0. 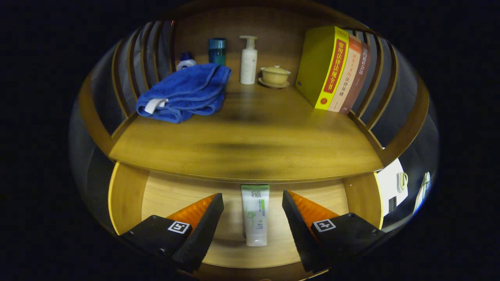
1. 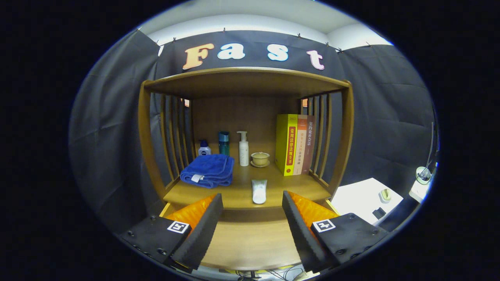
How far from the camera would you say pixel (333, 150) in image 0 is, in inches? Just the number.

7.0

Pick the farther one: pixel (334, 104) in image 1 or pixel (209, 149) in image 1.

pixel (334, 104) in image 1

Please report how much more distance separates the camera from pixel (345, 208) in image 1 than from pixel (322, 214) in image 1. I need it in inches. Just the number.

11.6

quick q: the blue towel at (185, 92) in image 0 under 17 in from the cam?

yes

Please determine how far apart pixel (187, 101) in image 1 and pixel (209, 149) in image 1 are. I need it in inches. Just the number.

11.7

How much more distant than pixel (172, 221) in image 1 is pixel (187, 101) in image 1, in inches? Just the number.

18.9

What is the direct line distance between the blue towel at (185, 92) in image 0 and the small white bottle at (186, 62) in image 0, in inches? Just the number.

8.3

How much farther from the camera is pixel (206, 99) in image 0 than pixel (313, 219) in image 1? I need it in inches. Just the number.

4.4

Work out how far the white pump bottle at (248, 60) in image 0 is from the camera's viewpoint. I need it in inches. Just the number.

10.7

